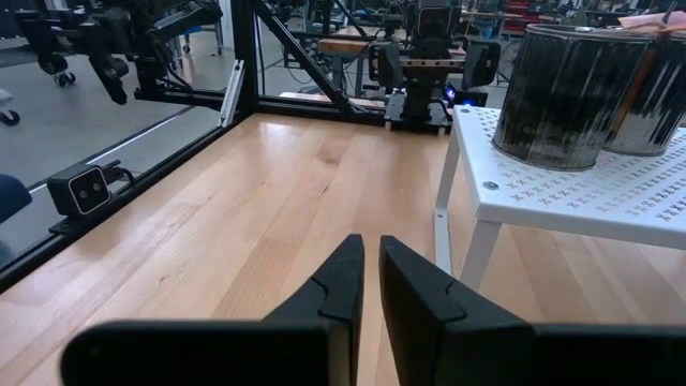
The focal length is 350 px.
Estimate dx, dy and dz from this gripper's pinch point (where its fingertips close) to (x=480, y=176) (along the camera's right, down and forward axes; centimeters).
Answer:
(8.5, -2.9, 12.9)

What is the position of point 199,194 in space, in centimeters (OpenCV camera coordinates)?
(-18.6, 0.4, 45.7)

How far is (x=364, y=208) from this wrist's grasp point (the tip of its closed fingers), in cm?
33.9

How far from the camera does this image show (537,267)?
36.2 cm

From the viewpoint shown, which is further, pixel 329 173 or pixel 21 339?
pixel 329 173

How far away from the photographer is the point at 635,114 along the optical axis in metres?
0.273

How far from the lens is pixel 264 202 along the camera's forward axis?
44.8cm

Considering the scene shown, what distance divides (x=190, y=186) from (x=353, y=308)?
1.511 ft

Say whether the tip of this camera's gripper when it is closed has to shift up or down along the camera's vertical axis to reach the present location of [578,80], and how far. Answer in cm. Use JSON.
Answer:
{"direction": "up", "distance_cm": 9.0}

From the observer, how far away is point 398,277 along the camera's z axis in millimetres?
83

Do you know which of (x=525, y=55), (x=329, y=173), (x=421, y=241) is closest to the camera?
(x=525, y=55)

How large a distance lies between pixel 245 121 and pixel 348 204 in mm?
364

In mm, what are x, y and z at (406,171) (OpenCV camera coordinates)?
(102, -32, 547)

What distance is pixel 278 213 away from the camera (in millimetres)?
428

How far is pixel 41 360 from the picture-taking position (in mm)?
249

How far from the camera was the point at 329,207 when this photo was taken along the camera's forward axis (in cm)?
44.6

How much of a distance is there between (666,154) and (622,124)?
4.9 cm

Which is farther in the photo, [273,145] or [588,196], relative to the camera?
[273,145]

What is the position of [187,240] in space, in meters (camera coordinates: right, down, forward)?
(-0.167, 0.053, 0.374)

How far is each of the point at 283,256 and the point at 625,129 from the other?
0.323 m

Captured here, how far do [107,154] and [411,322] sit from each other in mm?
2692

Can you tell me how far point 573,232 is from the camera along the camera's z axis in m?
0.202

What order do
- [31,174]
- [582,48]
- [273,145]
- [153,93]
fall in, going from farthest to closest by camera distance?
[31,174], [153,93], [273,145], [582,48]

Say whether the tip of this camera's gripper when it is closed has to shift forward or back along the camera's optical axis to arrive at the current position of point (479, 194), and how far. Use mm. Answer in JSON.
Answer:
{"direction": "forward", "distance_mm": 106}

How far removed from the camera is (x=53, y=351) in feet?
0.841

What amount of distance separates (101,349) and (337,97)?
719 mm

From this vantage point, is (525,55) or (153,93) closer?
(525,55)
